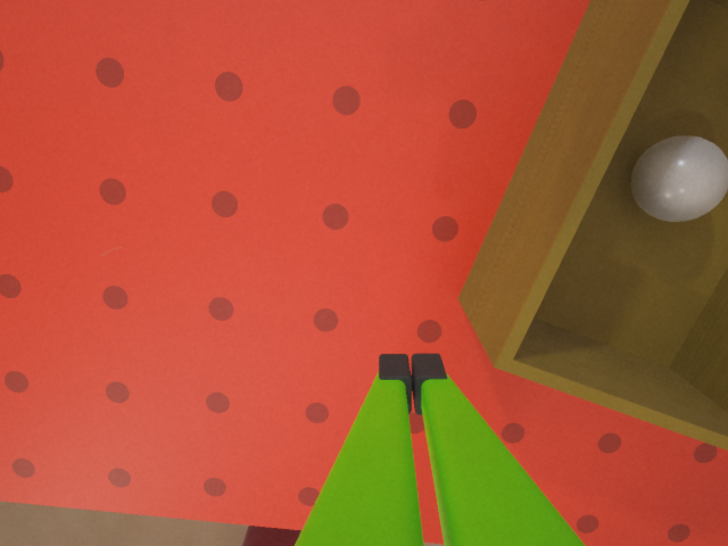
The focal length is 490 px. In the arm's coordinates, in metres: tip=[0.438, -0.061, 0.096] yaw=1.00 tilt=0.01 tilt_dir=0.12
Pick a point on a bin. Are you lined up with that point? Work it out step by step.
Bin: pixel (712, 286)
Going straight down, the gripper lands at: (395, 281)
Offset right in the image ≈ 0.171 m
Offset up in the image ≈ -0.005 m
Image right, in the arm's axes = (cos(yaw), sin(yaw)) = (cos(1.00), sin(1.00)) = (0.540, 0.841)
Image up, in the arm's axes = (-sin(yaw), cos(yaw)) = (-0.841, 0.540)
Move = offset right × image right + offset up × image up = 0.171 × (0.540, 0.841) + (-0.005) × (-0.841, 0.540) = (0.097, 0.141) m
New position = tip + move = (0.438, -0.061) + (0.097, 0.141) = (0.535, 0.080) m
Distance to move = √(0.097² + 0.141²) = 0.171 m
Lined up (within 0.02 m)? 0.171 ≥ 0.02, so no
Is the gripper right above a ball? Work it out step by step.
Ball: pixel (680, 179)
Going straight down, the gripper lands at: (395, 281)
Offset right in the image ≈ 0.123 m
Offset up in the image ≈ 0.055 m
Image right, in the arm's axes = (cos(yaw), sin(yaw)) = (cos(1.00), sin(1.00)) = (0.540, 0.841)
Image up, in the arm's axes = (-sin(yaw), cos(yaw)) = (-0.841, 0.540)
Move = offset right × image right + offset up × image up = 0.123 × (0.540, 0.841) + 0.055 × (-0.841, 0.540) = (0.020, 0.133) m
New position = tip + move = (0.438, -0.061) + (0.020, 0.133) = (0.458, 0.072) m
Distance to move = √(0.020² + 0.133²) = 0.134 m
Lined up (within 0.02 m)? 0.134 ≥ 0.02, so no
